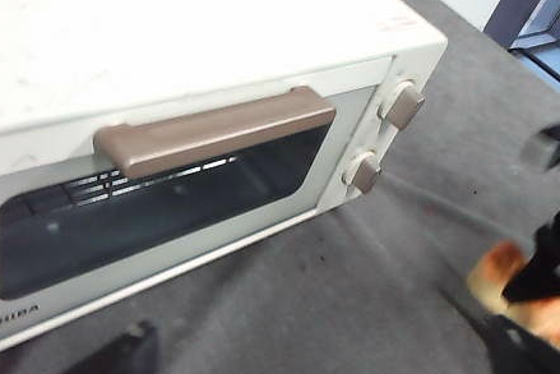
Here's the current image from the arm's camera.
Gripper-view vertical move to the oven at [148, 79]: up
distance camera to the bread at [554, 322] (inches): 18.6
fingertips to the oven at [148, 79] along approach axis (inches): 6.7
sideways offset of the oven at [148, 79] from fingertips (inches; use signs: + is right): -3.3
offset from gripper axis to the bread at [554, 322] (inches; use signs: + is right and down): (7.3, 7.5)
